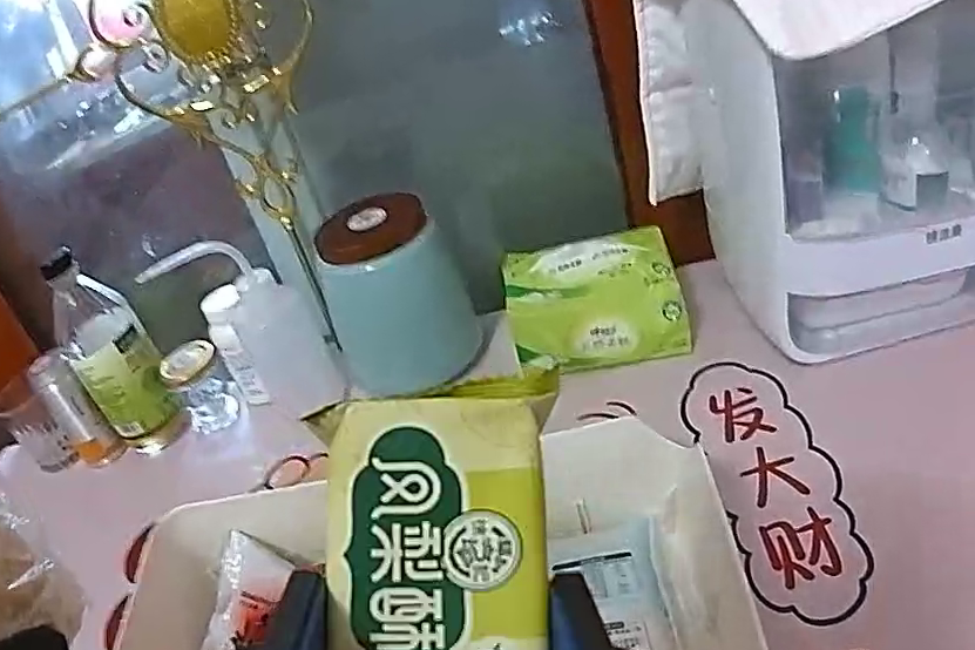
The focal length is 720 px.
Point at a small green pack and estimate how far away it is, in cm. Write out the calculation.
Pixel: (593, 303)
Edge pixels: (509, 322), (679, 287)
Apparent size = sqrt((679 - 509)**2 + (322 - 287)**2) = 174 px
Real size ~ 12.3 cm
Distance from the camera = focal length * real size / apparent size = 720 * 12.3 / 174 = 50.9 cm
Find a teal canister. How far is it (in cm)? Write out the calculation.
Pixel: (410, 330)
Edge pixels: (334, 322), (456, 268)
Apparent size = sqrt((456 - 334)**2 + (322 - 268)**2) = 133 px
Real size ~ 9.9 cm
Distance from the camera = focal length * real size / apparent size = 720 * 9.9 / 133 = 53.6 cm
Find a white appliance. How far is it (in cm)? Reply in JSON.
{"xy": [846, 69], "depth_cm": 33.0}
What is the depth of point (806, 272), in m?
0.393
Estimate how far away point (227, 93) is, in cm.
51.4
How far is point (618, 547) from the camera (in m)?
0.371
